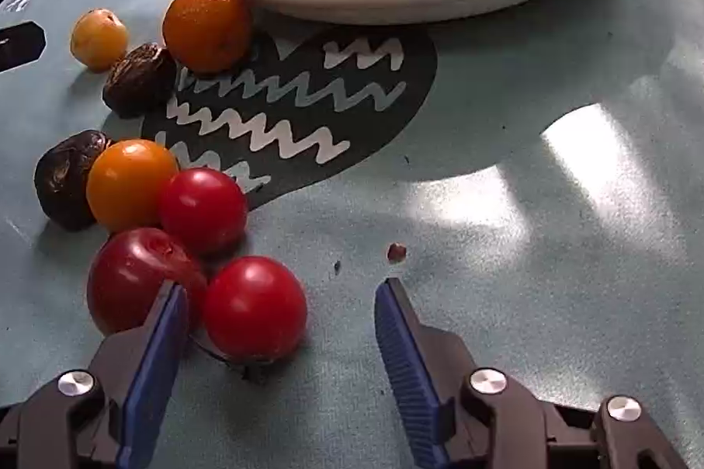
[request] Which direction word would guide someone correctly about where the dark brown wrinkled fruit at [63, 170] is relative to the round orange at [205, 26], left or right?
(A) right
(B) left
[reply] B
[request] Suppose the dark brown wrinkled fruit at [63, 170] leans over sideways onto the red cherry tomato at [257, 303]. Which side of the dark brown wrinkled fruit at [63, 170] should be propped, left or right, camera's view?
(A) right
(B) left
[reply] A
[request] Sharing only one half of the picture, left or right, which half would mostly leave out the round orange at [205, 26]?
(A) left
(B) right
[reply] B
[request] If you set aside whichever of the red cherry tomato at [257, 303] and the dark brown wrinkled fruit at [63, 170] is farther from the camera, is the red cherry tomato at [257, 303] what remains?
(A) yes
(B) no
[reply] A
